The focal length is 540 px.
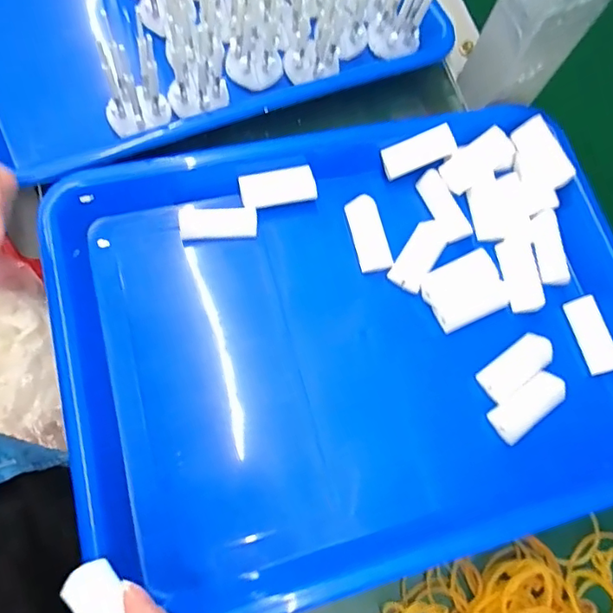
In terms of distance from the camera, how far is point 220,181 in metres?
0.328

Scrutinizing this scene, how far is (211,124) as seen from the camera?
33.4 centimetres

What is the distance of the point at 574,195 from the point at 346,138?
150mm

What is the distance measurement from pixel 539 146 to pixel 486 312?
0.390 feet

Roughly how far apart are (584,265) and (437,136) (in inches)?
4.88

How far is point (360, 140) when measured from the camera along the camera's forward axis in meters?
0.340

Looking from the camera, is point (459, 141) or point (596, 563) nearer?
point (596, 563)

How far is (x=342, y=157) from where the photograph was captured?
0.343 metres

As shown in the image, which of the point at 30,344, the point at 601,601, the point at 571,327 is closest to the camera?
the point at 601,601

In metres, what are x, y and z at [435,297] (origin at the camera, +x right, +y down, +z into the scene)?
(0.078, -0.005, 0.321)

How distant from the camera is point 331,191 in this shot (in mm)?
342

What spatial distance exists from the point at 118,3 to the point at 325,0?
0.154 metres

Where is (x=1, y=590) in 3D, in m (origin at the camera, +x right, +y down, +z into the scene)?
(-0.172, 0.160, 0.302)

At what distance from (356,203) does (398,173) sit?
39 millimetres

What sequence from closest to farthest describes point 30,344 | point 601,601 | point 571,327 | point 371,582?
point 371,582 < point 601,601 < point 571,327 < point 30,344

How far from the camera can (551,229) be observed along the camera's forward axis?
0.348 meters

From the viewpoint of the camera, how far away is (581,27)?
31.9 cm

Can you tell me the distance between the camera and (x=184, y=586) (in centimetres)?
25.4

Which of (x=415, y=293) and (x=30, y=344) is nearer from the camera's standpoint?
(x=415, y=293)

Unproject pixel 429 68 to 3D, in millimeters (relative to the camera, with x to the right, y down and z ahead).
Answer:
(90, -175, 394)

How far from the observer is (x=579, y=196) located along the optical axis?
341mm

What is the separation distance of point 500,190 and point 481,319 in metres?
0.092

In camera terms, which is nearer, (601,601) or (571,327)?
(601,601)
